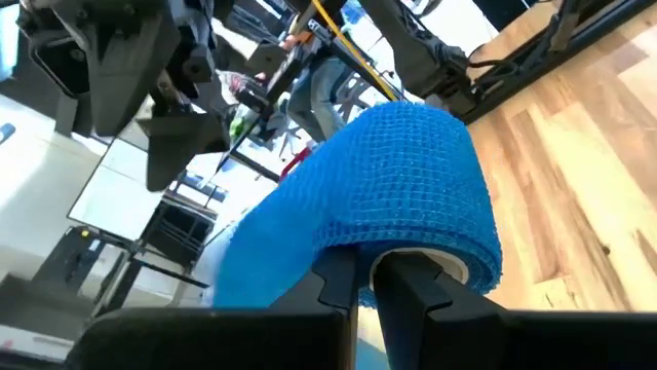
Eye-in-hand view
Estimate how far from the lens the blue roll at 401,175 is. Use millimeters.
94
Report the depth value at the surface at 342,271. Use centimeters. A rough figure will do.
7
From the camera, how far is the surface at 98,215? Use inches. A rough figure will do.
137
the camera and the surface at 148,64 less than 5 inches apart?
no
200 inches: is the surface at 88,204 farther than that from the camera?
no
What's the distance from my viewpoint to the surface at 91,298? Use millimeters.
2803
